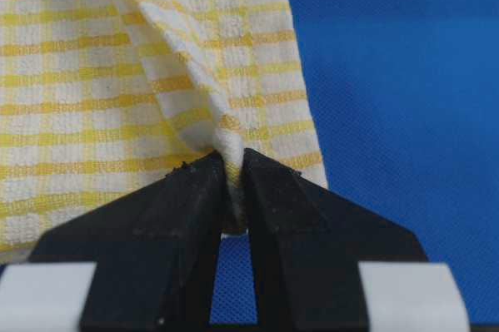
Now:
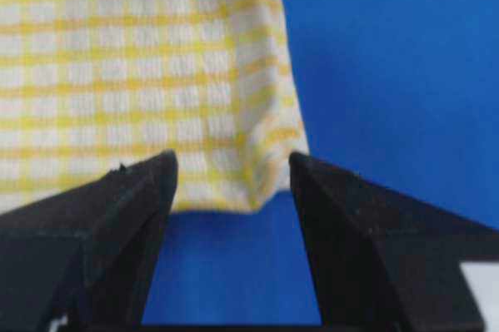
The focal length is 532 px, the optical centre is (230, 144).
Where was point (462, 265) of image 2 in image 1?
on the gripper
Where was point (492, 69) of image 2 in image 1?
out of view
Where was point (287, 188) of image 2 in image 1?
hidden
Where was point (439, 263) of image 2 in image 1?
on the gripper
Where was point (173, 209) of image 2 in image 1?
hidden
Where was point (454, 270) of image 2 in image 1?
on the gripper
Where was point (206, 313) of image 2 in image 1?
out of view
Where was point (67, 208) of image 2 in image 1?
on the gripper
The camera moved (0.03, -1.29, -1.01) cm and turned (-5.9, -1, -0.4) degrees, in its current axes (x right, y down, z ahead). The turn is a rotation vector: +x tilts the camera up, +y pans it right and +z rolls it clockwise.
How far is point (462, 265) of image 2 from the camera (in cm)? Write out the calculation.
Same point in image 1: it moves with the camera, so can't triangulate
Estimated depth ≈ 7.8 cm
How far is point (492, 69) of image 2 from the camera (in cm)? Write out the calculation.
Same point in image 1: out of view, so can't triangulate
Estimated depth ≈ 23.6 cm
